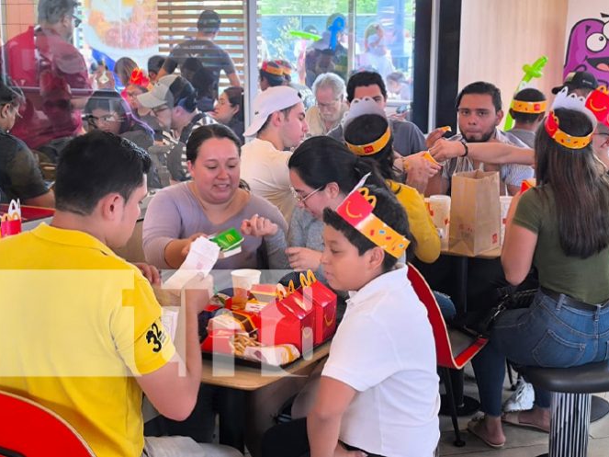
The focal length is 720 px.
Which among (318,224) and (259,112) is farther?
(259,112)

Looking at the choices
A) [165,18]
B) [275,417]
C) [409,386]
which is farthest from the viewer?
[165,18]

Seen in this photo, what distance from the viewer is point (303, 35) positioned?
18.8 ft

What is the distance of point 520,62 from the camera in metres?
6.02

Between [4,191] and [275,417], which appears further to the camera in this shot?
[4,191]

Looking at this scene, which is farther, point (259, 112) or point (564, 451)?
point (259, 112)

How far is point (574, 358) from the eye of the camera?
2.60 m

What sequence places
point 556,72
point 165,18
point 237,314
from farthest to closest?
point 556,72, point 165,18, point 237,314

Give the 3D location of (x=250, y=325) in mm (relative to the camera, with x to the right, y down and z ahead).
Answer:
(-159, 283, 2107)

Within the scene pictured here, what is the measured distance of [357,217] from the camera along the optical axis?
1.81 meters

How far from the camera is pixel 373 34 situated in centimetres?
595

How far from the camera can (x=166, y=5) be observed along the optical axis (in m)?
5.06

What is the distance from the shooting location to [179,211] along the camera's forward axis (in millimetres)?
2832

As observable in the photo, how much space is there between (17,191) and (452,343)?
2.24 meters

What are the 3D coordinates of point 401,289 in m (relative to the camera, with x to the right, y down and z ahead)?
(0.24, 0.15, 1.80)

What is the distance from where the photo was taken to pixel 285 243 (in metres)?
2.87

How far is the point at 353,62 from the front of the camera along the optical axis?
593cm

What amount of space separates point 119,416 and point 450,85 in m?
4.81

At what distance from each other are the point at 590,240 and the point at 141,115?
306 centimetres

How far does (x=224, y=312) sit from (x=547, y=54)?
4.81 m

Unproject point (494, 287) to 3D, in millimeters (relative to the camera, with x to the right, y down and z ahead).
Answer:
(901, 279, 3409)

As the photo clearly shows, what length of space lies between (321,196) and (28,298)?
4.18 ft

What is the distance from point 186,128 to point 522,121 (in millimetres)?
2187
